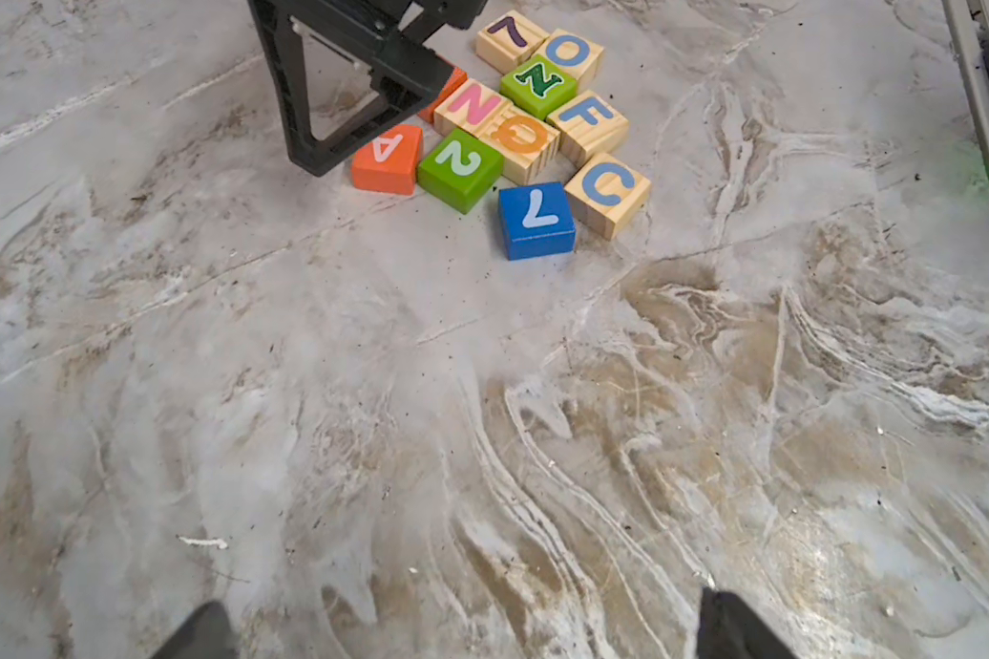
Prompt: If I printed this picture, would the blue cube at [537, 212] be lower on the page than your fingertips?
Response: No.

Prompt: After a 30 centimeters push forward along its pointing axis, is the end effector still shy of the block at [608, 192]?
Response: no

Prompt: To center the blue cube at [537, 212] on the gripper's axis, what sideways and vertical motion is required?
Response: Aligning the claw with the blue cube at [537, 212] in the gripper frame takes 3.0 centimeters to the right and 2.4 centimeters down.

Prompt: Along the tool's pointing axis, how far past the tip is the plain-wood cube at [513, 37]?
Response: Still 30.8 centimeters.

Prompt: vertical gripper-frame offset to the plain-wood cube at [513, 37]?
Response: Approximately 3.2 centimeters up.

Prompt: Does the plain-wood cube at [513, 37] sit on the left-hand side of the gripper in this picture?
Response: no

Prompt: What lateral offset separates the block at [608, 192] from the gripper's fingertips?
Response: Roughly 6.3 centimeters to the right for the block at [608, 192].

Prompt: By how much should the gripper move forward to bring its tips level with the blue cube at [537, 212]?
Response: 20.7 centimeters more.

